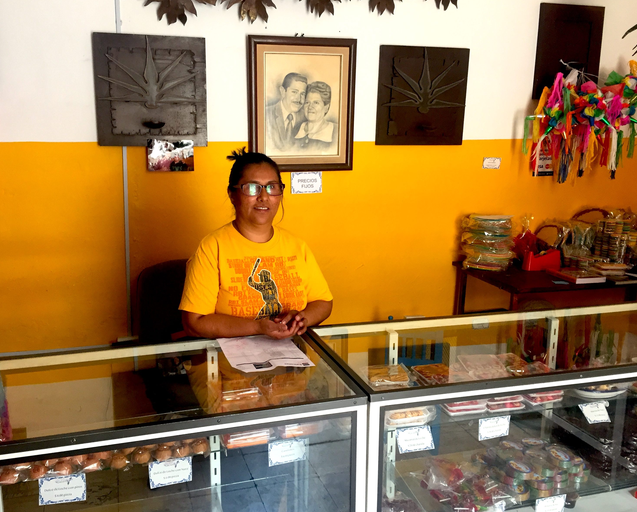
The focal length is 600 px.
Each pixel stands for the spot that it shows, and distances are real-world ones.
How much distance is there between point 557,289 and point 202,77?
2.23m

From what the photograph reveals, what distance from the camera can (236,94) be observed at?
320 cm

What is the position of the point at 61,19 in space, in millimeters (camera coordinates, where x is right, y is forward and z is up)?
(-1243, 2887, 1145)

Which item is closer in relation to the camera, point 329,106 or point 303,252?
point 303,252

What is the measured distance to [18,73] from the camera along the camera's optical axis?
114 inches

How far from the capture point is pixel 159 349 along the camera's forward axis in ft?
5.53

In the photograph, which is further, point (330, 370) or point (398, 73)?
point (398, 73)

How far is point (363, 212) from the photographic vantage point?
357cm

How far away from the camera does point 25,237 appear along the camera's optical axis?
9.94 ft

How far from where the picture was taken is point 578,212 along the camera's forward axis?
4021 millimetres

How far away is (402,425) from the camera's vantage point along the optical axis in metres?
1.58

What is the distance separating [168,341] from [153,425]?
77cm

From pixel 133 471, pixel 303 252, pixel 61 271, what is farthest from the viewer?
pixel 61 271

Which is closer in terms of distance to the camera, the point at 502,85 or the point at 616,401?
the point at 616,401

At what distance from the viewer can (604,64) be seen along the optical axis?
152 inches

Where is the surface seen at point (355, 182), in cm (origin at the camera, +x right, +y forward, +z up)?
(22, 351, 43)

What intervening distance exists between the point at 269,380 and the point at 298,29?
2305 millimetres

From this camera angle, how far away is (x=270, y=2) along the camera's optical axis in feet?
10.2

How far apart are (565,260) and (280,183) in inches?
89.9

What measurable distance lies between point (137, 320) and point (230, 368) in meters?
1.82

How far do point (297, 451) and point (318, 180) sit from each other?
2.12 m

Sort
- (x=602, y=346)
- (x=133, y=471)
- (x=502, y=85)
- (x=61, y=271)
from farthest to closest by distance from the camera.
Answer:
1. (x=502, y=85)
2. (x=61, y=271)
3. (x=602, y=346)
4. (x=133, y=471)

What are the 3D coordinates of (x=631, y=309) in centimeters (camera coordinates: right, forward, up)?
(113, 218, -19)
